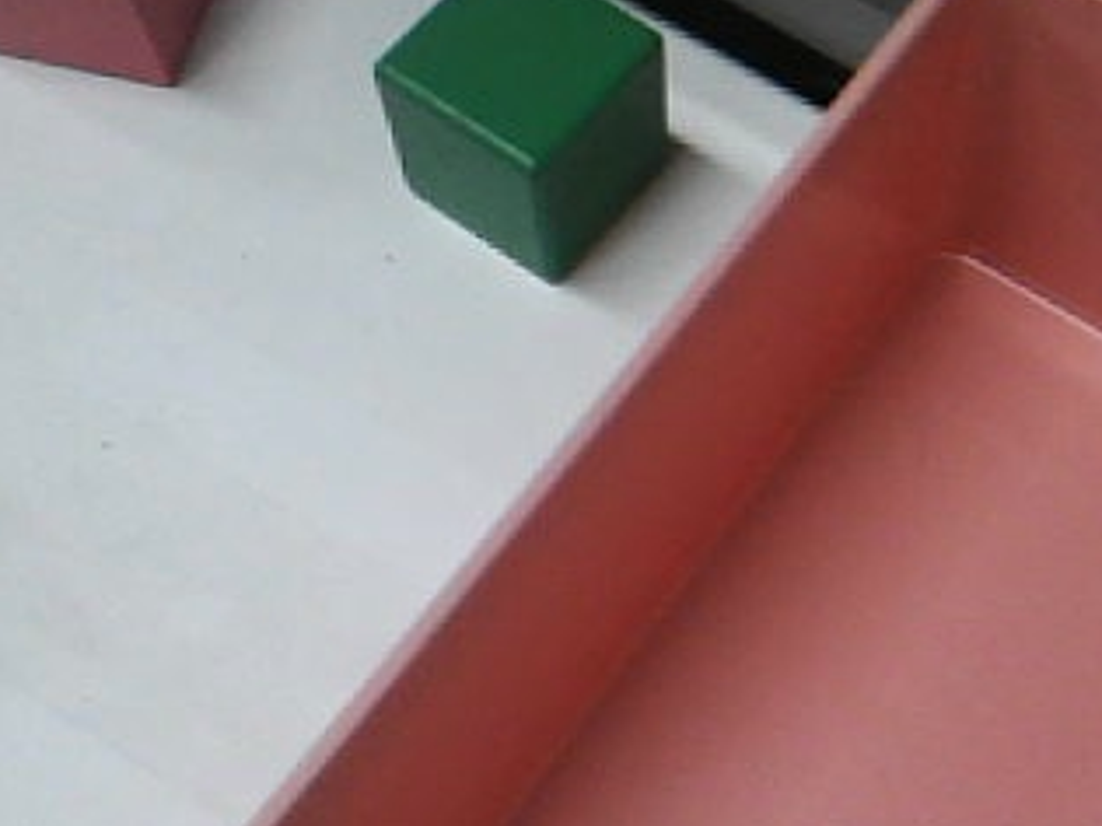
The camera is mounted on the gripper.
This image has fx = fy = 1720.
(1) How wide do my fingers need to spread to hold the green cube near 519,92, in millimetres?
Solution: 65 millimetres
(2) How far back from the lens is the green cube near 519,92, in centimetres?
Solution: 39.3 centimetres
